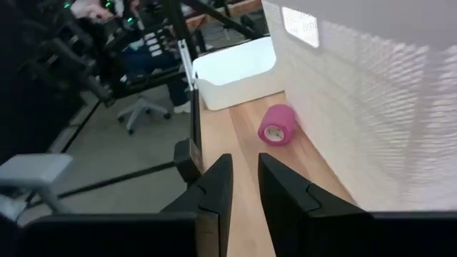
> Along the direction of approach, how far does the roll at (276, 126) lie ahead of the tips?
22.1 centimeters
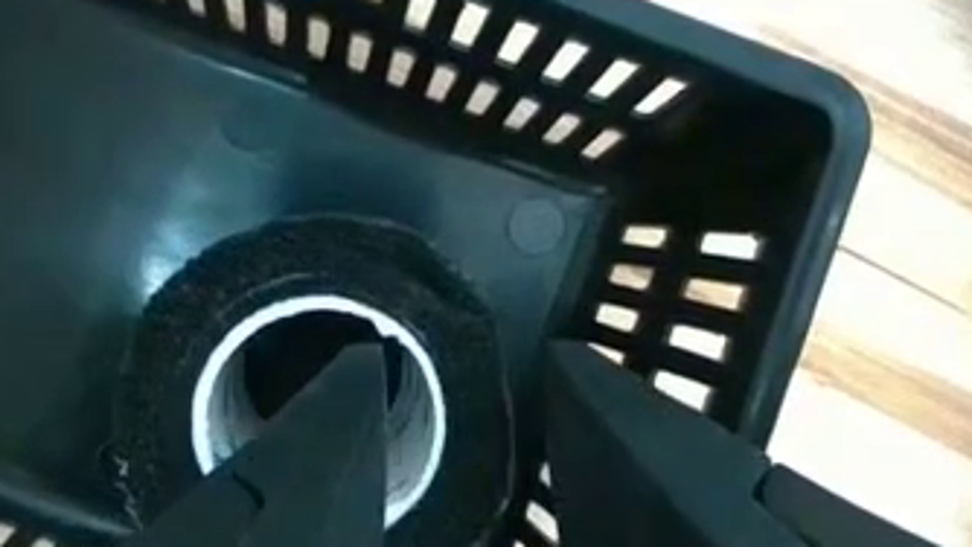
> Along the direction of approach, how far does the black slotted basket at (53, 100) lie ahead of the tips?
6.8 centimeters
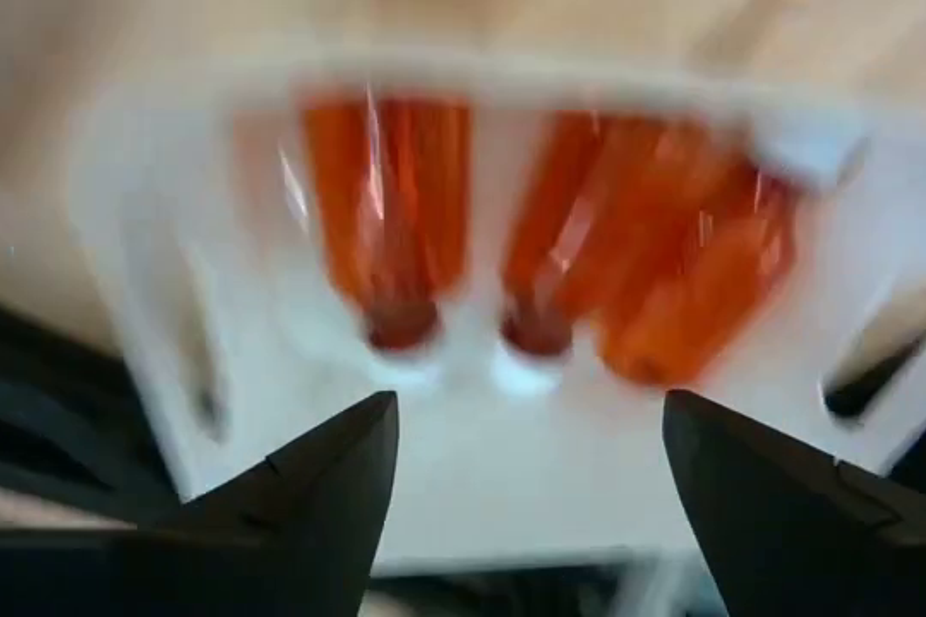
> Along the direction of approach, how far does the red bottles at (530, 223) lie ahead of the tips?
8.3 centimeters
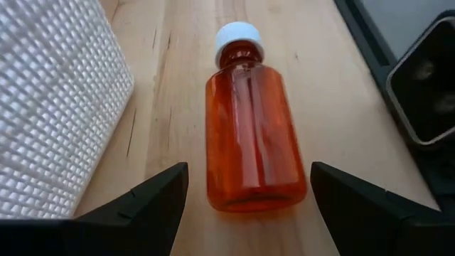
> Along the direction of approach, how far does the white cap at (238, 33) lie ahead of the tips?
4.0 centimeters
